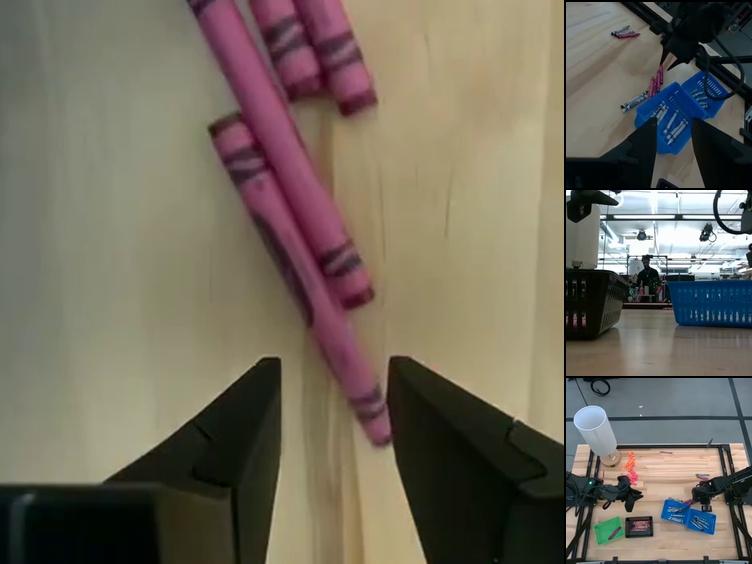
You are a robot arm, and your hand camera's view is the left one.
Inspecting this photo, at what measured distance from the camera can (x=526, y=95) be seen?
0.110 metres

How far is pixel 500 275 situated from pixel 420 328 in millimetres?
22

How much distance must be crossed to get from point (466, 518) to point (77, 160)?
0.103 metres

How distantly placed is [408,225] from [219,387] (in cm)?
5.9

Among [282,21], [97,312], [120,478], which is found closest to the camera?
[120,478]

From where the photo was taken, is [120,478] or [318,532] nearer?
[120,478]

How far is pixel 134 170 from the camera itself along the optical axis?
0.379 ft

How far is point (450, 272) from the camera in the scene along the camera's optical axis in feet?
0.388

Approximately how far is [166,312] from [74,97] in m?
0.051

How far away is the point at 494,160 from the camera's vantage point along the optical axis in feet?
0.370

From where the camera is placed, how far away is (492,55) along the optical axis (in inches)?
4.26

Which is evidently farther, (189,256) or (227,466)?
(189,256)

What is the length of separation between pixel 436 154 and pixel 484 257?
2.6cm

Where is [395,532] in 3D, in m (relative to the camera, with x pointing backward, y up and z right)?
(-0.133, -0.065, 0.030)

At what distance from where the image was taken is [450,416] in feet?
0.249

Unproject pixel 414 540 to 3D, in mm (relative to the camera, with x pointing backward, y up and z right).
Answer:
(-134, -68, 35)

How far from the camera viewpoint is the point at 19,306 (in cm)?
12.3

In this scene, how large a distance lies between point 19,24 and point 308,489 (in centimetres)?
12.6

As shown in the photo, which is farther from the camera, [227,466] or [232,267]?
[232,267]

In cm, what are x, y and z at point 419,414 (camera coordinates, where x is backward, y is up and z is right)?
(-8.6, -2.2, 2.3)

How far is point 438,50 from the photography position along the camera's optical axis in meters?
0.108

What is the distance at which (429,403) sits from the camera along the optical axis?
81 mm

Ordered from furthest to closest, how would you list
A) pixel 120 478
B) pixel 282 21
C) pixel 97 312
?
pixel 97 312 → pixel 282 21 → pixel 120 478
